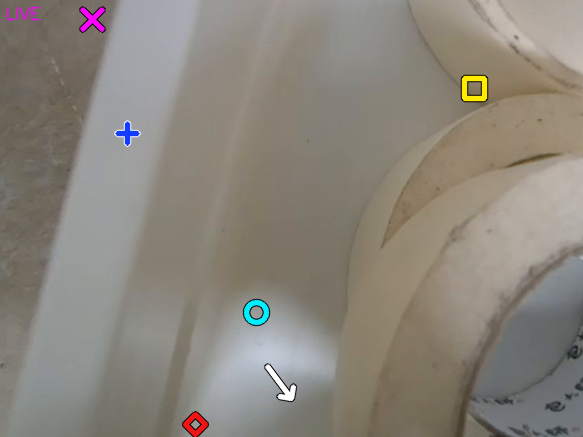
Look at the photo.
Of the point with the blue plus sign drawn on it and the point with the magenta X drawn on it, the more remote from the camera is the point with the magenta X drawn on it.
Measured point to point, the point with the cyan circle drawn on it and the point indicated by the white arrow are 29 mm apart.
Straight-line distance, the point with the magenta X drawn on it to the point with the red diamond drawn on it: 120 mm.
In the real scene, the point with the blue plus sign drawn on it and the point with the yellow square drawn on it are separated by 127 mm, point to point.
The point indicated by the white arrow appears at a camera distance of 151 mm.
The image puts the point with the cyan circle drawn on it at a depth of 148 mm.
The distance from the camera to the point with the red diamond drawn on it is 150 mm.
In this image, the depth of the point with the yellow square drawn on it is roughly 150 mm.
